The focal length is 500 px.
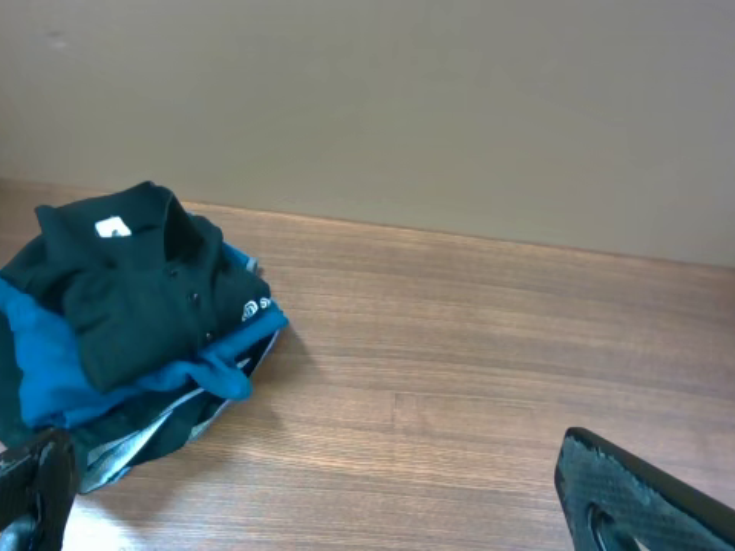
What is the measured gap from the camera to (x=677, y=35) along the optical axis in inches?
21.52

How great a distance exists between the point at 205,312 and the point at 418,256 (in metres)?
0.37

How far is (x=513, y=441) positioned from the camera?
586mm

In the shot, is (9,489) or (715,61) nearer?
(9,489)

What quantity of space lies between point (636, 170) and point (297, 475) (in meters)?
0.57

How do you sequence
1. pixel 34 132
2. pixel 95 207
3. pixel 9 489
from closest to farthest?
pixel 9 489
pixel 95 207
pixel 34 132

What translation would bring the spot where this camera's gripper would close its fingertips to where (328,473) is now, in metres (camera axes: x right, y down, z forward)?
(-0.032, 0.177, 0.432)

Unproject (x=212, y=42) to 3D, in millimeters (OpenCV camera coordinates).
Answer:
(-177, -266, 549)

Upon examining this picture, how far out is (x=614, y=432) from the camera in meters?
0.61

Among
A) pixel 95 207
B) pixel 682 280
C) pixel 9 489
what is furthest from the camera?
pixel 682 280

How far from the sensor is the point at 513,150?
66.3cm

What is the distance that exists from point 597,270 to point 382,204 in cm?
34.2

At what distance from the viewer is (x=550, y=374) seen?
2.143ft

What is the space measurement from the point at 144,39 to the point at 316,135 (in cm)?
23.1

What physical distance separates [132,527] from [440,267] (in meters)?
0.50

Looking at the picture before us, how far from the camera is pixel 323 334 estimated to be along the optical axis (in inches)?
24.94

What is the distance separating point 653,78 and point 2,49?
2.490ft

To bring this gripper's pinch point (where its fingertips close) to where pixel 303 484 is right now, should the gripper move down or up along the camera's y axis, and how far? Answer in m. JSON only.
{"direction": "down", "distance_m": 0.185}

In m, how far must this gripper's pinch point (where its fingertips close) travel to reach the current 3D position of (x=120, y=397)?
0.40

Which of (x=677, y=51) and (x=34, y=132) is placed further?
(x=34, y=132)

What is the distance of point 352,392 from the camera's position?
59.1cm

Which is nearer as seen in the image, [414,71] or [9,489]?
[9,489]

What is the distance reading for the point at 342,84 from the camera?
1.939 feet

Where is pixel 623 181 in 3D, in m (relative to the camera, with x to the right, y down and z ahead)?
(0.343, -0.127, 0.700)

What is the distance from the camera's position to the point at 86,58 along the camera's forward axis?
56.4 cm

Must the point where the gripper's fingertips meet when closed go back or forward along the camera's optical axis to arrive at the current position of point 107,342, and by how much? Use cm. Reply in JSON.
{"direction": "forward", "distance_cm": 31.9}

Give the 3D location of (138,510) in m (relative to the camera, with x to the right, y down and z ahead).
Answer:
(-0.227, 0.234, 0.471)
